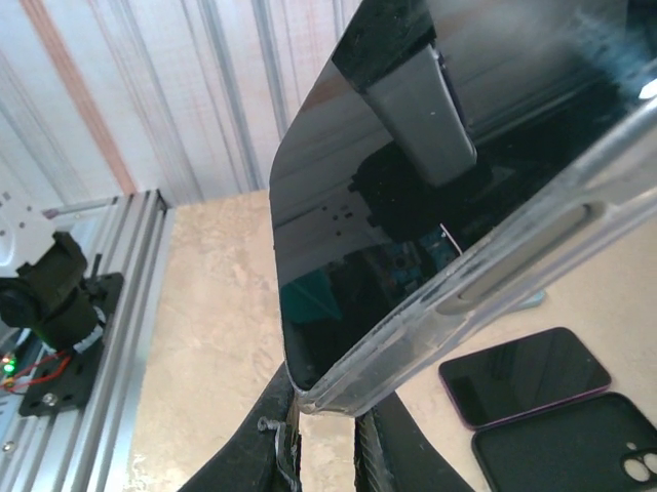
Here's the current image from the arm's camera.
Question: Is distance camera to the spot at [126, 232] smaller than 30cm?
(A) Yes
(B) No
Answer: (B)

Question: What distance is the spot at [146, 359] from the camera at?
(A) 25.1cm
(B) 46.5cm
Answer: (B)

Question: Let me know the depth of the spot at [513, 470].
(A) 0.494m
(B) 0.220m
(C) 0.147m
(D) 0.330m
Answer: (D)

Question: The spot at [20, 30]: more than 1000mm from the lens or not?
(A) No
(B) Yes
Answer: (A)

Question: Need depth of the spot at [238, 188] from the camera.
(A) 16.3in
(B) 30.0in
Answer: (B)

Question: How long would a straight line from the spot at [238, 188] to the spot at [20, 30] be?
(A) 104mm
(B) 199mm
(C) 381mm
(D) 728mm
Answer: (C)

